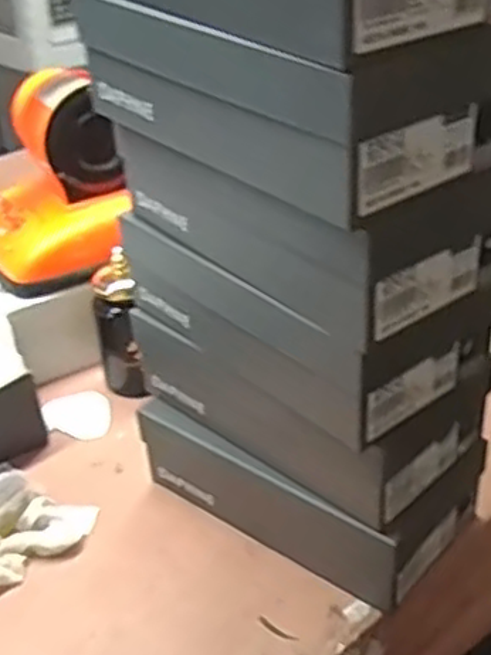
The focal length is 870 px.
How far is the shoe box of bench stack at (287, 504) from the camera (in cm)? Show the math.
Endpoints: (139, 427), (483, 470)
Physical size ≈ 33.7 cm
Size in the image = sqrt((483 - 139)^2 + (470 - 427)^2) = 347 px
Depth = focal length * physical size / size in the image = 870 * 33.7 / 347 = 84.5 cm
